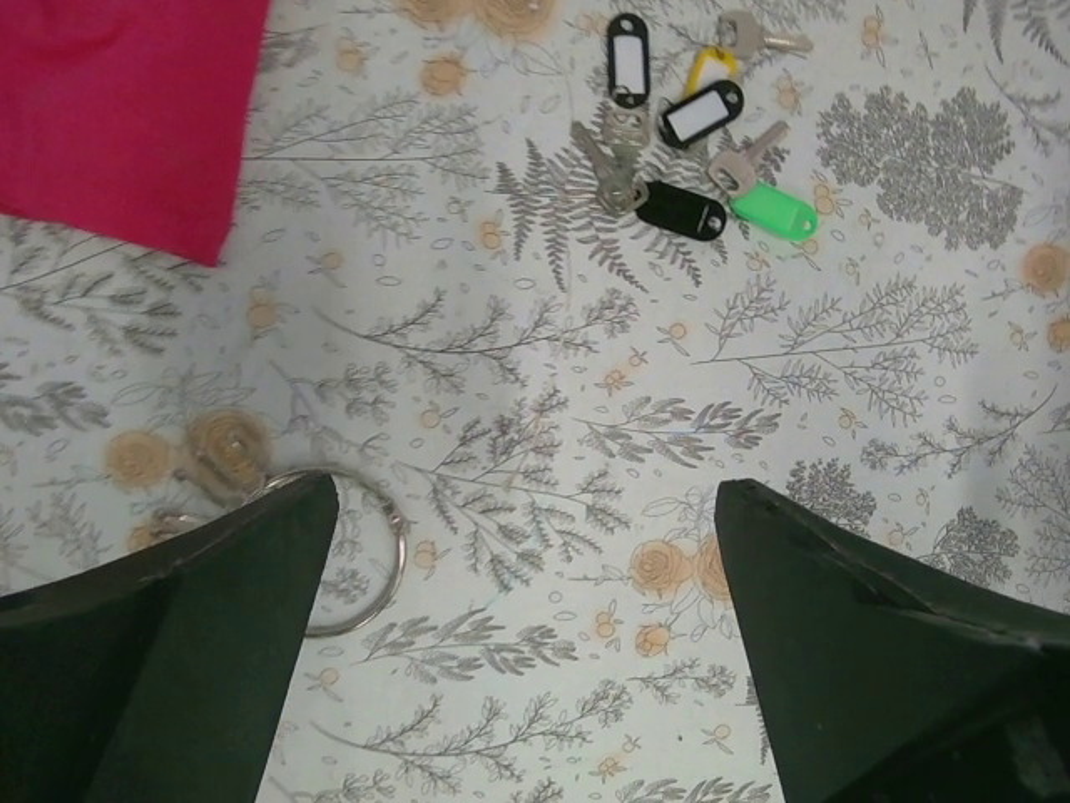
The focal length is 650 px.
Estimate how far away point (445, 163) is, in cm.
31.8
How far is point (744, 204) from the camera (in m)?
0.337
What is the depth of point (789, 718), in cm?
11.0
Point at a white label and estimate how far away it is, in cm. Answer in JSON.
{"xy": [708, 109], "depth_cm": 33.0}
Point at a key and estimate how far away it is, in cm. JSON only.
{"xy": [741, 32], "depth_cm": 33.8}
